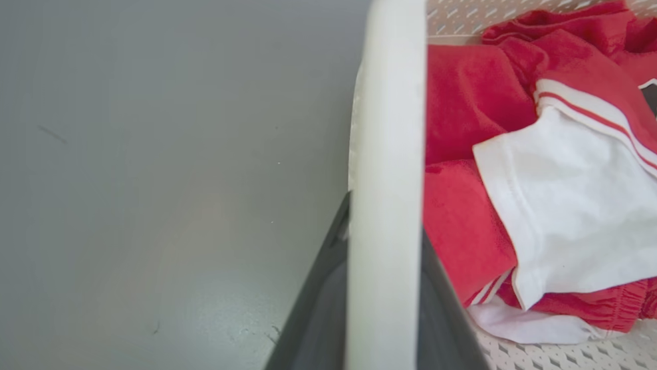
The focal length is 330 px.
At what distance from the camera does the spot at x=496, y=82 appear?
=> 155 mm.
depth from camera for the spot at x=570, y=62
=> 148 mm.
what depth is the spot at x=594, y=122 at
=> 132 mm.
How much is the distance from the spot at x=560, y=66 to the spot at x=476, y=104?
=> 47 mm.
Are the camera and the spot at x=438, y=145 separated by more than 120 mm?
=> Yes.
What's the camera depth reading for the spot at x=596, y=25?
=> 157 mm.
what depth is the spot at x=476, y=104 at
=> 156 mm.
